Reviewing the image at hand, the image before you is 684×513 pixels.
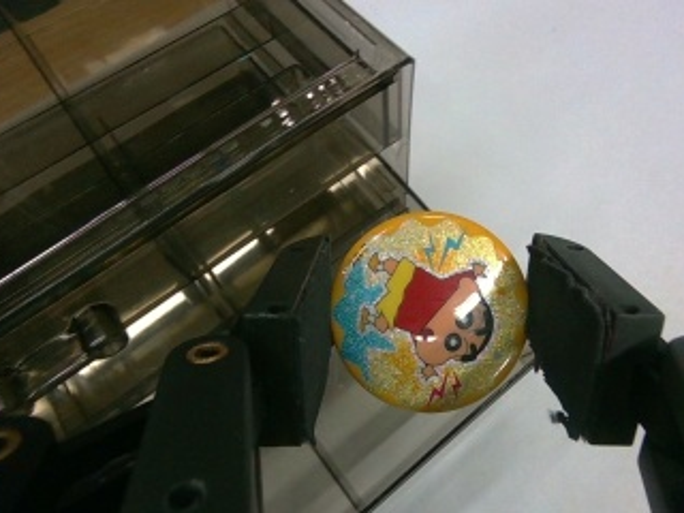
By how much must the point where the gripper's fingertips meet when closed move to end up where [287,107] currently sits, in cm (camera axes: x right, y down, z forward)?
(-3.5, -4.4, 0.8)

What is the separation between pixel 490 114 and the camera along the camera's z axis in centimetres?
23.7

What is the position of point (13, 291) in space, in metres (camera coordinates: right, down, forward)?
(-0.071, 0.008, 0.107)

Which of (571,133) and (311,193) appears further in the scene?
(571,133)

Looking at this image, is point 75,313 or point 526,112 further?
point 526,112

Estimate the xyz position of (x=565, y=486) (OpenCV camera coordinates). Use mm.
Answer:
(84, 87, 167)

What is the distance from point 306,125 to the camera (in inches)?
4.61

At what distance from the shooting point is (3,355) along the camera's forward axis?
11.3 centimetres

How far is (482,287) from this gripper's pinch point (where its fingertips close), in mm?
24

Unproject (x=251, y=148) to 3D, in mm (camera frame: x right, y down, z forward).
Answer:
(-22, -26, 115)

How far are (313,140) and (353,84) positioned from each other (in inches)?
0.71

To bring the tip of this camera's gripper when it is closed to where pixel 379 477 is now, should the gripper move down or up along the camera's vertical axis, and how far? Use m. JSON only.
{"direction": "down", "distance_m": 0.078}

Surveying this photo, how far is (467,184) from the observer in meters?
0.222

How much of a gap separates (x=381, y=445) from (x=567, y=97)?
19.9cm

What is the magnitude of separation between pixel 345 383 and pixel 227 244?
8.6 centimetres

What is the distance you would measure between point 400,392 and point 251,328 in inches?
1.30

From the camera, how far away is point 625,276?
196 mm

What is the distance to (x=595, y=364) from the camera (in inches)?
2.57

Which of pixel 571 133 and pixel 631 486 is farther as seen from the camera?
pixel 571 133

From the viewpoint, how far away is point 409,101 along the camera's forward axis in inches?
5.38

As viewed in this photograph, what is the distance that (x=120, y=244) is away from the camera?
11.0 centimetres

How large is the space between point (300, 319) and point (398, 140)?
0.094 m

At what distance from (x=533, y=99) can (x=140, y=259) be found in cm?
21.2

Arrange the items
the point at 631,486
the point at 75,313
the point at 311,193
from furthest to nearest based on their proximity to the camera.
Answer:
the point at 631,486, the point at 311,193, the point at 75,313

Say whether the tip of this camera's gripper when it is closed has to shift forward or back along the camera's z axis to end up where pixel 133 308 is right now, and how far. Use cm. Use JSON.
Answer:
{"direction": "forward", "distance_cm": 1.9}

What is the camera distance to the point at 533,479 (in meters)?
0.169

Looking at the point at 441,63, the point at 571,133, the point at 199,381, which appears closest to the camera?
the point at 199,381
